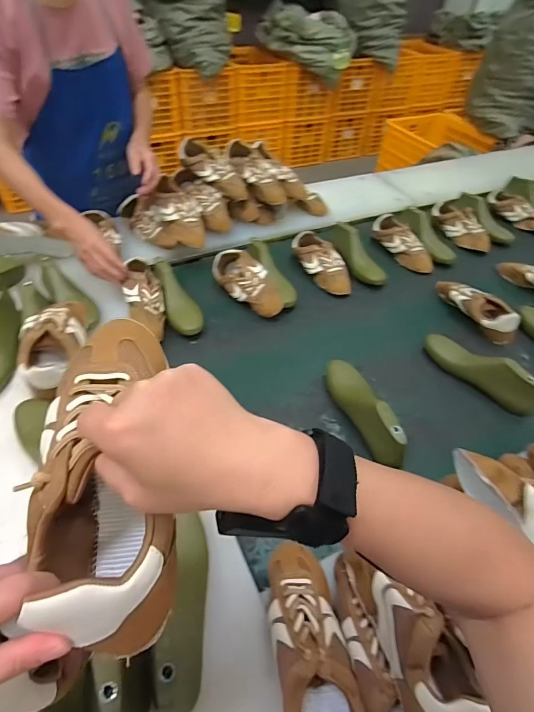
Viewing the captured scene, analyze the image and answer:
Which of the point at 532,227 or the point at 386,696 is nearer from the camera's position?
the point at 386,696

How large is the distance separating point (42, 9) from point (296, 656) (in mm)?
1206

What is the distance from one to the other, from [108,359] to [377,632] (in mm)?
441

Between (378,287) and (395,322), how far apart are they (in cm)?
15.6

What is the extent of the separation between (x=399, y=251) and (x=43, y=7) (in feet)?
3.315

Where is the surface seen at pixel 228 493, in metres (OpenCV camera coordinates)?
(-0.020, 0.072, 0.206)

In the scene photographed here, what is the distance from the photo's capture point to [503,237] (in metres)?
1.296

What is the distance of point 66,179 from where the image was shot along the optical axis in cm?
103.9

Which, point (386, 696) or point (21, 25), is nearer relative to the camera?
point (386, 696)

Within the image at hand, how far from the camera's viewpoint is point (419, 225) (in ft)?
4.014

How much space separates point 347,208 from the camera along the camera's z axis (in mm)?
1340

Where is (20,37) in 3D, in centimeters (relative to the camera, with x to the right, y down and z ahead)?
(-50.7, -65.5, 81.7)

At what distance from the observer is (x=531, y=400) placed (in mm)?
807

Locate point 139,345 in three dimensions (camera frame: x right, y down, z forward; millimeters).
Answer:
(-106, -9, 330)

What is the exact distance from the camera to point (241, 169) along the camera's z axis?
3.752 ft

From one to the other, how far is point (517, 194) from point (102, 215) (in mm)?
1446

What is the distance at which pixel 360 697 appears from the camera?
43.7 centimetres

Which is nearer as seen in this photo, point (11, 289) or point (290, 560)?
point (290, 560)

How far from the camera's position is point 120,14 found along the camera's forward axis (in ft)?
3.053

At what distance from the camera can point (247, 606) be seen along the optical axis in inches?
21.24

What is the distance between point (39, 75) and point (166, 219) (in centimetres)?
39.0

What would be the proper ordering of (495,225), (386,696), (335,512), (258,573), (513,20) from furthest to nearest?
(513,20) → (495,225) → (258,573) → (386,696) → (335,512)

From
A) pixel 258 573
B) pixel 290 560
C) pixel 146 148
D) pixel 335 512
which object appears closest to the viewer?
pixel 335 512
